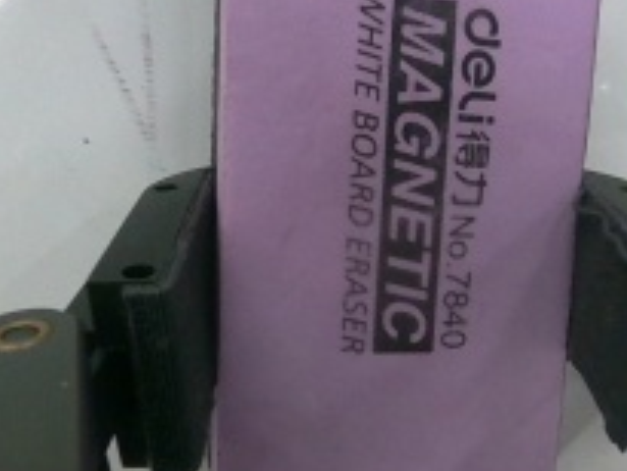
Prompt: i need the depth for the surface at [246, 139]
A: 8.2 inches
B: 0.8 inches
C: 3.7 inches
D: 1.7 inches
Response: C

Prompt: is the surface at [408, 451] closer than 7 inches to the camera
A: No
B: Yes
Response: B

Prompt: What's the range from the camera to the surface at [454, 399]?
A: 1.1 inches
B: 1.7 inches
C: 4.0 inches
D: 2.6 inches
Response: C

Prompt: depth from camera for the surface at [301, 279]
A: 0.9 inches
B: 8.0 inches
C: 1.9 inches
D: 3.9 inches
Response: D

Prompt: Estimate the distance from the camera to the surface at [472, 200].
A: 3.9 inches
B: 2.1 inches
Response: A

